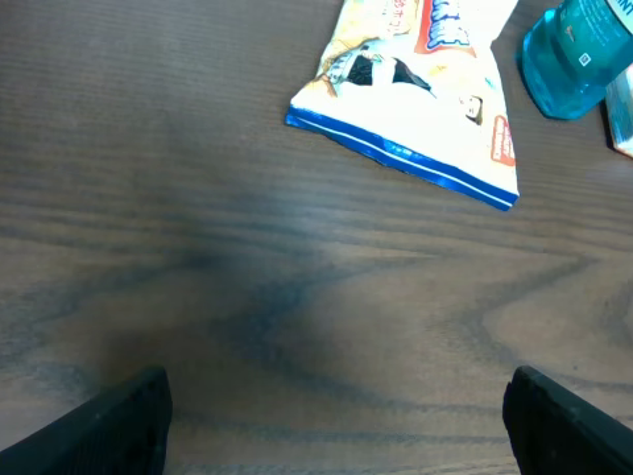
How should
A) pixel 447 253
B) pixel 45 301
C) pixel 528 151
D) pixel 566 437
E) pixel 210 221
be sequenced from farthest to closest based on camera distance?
pixel 528 151 > pixel 447 253 > pixel 210 221 > pixel 45 301 > pixel 566 437

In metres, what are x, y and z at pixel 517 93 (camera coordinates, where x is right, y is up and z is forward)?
(0.141, 0.102, 0.294)

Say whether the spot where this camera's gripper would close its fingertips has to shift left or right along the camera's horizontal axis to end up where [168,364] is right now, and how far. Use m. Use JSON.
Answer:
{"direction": "left", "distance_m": 0.063}

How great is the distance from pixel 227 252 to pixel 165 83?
99 mm

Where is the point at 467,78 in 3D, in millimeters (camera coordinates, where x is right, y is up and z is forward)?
(84, 88, 234)

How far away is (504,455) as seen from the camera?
0.632 feet

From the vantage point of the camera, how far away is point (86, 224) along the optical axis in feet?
0.618

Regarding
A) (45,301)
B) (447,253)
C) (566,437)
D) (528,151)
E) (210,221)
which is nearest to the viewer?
(566,437)

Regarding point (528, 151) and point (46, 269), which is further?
point (528, 151)

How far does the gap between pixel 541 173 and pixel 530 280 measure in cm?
7.8

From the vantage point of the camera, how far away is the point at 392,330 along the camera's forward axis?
0.667 feet

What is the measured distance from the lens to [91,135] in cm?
20.5

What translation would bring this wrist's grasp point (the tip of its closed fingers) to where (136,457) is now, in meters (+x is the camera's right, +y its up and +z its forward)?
(-0.039, -0.010, -0.009)

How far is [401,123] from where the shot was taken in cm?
22.4

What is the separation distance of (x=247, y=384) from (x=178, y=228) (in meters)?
0.076

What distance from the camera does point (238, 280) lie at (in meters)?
0.195

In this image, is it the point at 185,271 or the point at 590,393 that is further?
the point at 590,393

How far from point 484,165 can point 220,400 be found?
178 mm

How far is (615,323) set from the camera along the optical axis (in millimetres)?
237

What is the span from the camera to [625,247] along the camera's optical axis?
0.262 meters

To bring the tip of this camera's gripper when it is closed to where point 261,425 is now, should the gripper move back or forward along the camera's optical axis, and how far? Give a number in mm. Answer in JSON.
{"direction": "forward", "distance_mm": 79}

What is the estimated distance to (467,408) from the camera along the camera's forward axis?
197mm

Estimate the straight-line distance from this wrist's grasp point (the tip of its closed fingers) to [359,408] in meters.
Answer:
0.101

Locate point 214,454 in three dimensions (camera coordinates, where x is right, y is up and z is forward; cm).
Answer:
(-4.0, -8.4, 16.7)

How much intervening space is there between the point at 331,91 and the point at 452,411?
16.7 cm

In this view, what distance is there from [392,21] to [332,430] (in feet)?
0.724

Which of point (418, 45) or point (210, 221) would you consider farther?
point (418, 45)
